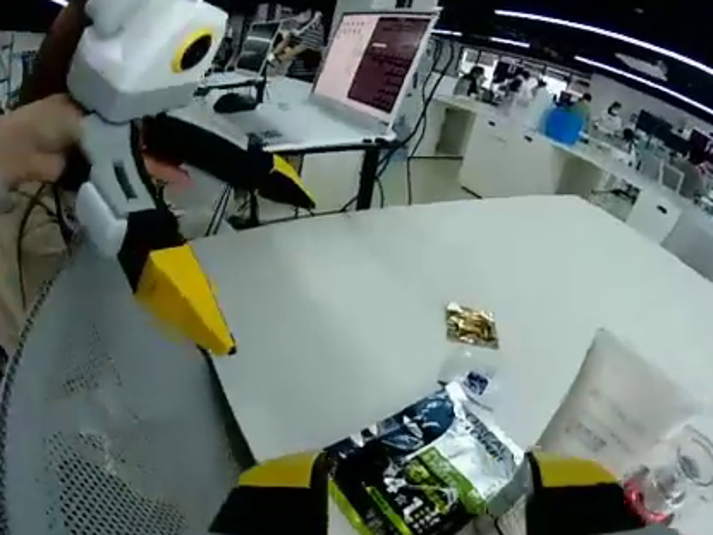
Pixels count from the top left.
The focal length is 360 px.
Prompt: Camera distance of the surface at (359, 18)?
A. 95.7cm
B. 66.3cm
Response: B

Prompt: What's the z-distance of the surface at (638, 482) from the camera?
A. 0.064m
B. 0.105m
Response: B

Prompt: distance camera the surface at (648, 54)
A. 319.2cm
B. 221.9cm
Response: A

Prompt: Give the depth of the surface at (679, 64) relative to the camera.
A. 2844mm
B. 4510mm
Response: A

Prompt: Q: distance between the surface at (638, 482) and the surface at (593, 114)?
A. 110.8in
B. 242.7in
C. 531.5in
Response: B

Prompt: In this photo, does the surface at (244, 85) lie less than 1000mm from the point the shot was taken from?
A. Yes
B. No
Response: B

